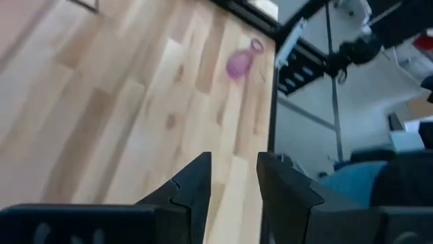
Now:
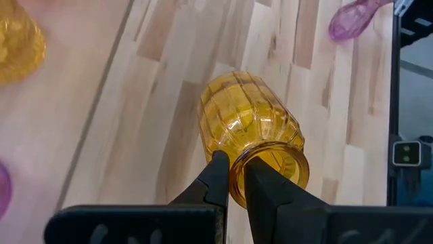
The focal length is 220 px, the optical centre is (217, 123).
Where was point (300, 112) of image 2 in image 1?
[198, 125]
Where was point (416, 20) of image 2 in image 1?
[294, 73]
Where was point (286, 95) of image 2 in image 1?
[187, 113]
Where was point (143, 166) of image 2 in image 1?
[40, 157]
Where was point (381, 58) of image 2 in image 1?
[264, 94]
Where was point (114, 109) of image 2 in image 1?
[18, 103]
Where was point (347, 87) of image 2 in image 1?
[237, 111]
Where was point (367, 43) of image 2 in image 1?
[254, 82]
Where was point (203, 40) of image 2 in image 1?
[120, 59]
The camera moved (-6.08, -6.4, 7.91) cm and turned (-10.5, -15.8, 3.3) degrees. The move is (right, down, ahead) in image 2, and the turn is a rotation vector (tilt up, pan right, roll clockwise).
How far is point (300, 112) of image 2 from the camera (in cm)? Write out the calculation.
Same point in image 1: (198, 125)
Lens distortion: small
With the camera's turn undone = (198, 125) rotated by (10.5, 15.8, -3.3) degrees = (258, 83)
Parallax in x = 258 − 300 = -42 px
Pixels from centre = 258 − 217 = 41 px
Depth = (focal length × move right − pixels from centre × move ahead) / parallax = (220 × (-6.08) − 41 × 7.91) / (-42) = (-1337.6 − 324.31) / (-42) = -1661.91 / (-42) = 39.6 cm
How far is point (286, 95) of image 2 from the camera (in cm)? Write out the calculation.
Same point in image 1: (187, 113)
Lens distortion: small
With the camera's turn undone = (187, 113) rotated by (10.5, 15.8, -3.3) degrees = (246, 72)
Parallax in x = 246 − 286 = -40 px
Pixels from centre = 246 − 217 = 29 px
Depth = (focal length × move right − pixels from centre × move ahead) / parallax = (220 × (-6.08) − 29 × 7.91) / (-40) = (-1337.6 − 229.39) / (-40) = -1566.99 / (-40) = 39.2 cm
